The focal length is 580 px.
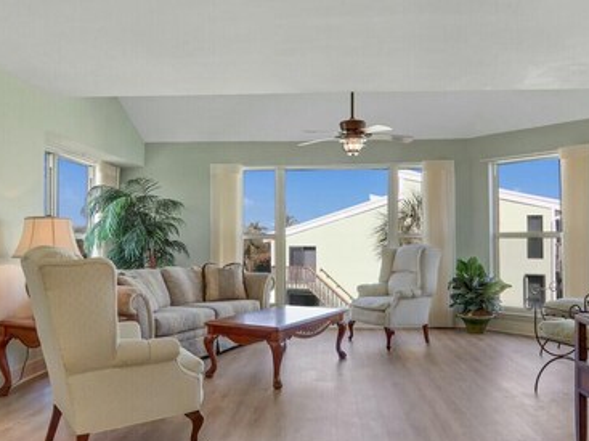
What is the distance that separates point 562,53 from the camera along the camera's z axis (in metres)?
3.76

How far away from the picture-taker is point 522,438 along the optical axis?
319 cm

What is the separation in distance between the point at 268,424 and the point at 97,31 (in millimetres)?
2507

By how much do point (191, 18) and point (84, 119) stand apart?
297 centimetres

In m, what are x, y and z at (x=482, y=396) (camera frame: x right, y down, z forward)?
(1.31, 1.23, 4.05)

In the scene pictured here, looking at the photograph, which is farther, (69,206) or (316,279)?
(316,279)

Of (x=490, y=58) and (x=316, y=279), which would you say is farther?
(x=316, y=279)

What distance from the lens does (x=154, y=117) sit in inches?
278

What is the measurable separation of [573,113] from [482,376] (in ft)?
10.7

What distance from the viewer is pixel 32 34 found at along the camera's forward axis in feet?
11.2

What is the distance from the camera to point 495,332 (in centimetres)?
674

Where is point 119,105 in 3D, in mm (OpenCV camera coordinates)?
(-2002, -1325, 6652)

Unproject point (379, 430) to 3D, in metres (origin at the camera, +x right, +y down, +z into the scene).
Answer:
(0.49, 1.20, 3.34)

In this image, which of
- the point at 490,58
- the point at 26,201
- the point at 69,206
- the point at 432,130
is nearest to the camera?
the point at 490,58

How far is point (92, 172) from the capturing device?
6700 mm

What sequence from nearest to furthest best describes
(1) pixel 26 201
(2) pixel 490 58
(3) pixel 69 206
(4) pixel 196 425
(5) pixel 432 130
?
1. (4) pixel 196 425
2. (2) pixel 490 58
3. (1) pixel 26 201
4. (3) pixel 69 206
5. (5) pixel 432 130

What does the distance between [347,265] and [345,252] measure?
0.54 feet

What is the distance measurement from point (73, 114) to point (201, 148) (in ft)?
7.17

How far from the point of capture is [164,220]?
6601 mm

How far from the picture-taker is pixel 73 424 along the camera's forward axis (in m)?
2.76

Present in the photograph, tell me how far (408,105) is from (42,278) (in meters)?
5.06

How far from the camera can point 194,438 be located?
302cm

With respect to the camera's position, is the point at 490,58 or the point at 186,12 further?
the point at 490,58
